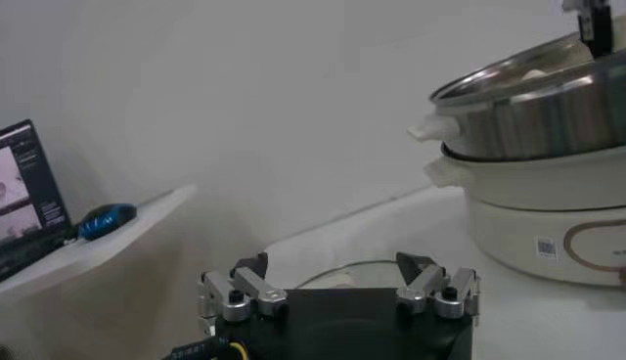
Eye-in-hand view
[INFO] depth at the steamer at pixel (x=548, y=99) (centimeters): 27
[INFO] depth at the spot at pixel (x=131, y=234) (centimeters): 42
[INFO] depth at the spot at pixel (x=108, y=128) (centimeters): 72
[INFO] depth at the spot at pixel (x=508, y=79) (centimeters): 48
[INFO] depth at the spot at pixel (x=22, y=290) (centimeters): 36
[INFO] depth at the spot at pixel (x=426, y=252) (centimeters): 48
